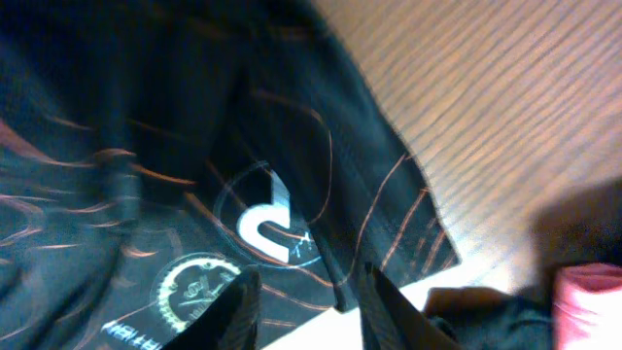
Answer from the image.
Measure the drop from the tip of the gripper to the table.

around 32 mm

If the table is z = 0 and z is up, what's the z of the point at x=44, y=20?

around 0 mm

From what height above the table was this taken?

around 112 mm

